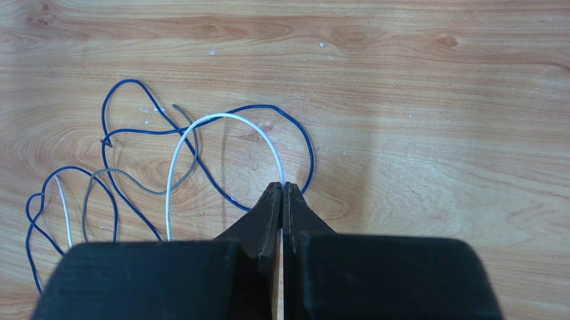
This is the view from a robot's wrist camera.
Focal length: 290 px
Q1. How far away from the viewer does point (385, 157) sit? I need it in metres.
A1. 0.157

Q2. Point (149, 106) and point (421, 158): which one is nearer to the camera?
A2. point (421, 158)

Q3. Does point (310, 69) appear closer to the camera than point (139, 184) in this picture? Reply YES or NO.
A3. YES

Q4. Camera distance of point (364, 219)? I need it in metres.
A4. 0.164

Q5. Is the gap between the camera and point (265, 80) smaller than 0.4 m? Reply YES or NO.
A5. YES

